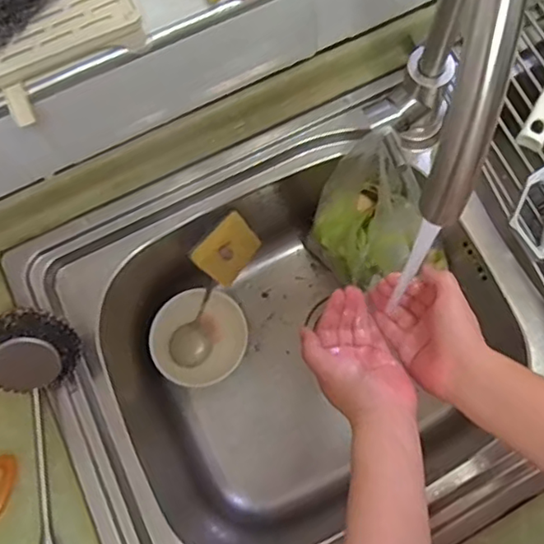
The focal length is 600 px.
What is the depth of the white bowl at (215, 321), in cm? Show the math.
Opposite edges: (148, 337), (248, 337)
True size: about 12.4 cm
Apparent size = 248 - 148 = 100 px
Depth = focal length * true size / apparent size = 600 * 12.4 / 100 = 74.4 cm
